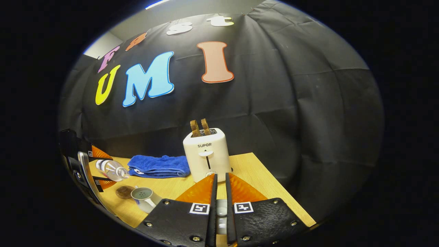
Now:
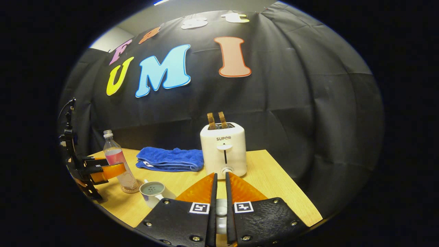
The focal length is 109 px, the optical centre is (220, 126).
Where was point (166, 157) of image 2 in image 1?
[155, 164]
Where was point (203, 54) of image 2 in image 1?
[187, 61]
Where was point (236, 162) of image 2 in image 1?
[219, 167]
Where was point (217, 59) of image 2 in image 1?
[200, 65]
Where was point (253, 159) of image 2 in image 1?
[240, 162]
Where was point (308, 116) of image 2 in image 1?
[292, 117]
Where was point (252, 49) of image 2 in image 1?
[235, 53]
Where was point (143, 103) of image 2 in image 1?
[130, 112]
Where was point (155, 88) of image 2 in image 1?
[141, 97]
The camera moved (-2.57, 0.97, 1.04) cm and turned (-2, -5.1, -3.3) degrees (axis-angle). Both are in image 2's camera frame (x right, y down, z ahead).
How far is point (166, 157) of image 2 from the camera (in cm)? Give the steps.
Match in image 1: (155, 164)
Lens distortion: too large to triangulate
Depth ~ 40.1 cm
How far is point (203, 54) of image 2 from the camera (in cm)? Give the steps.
Match in image 1: (187, 61)
Lens distortion: too large to triangulate
Depth ~ 44.8 cm
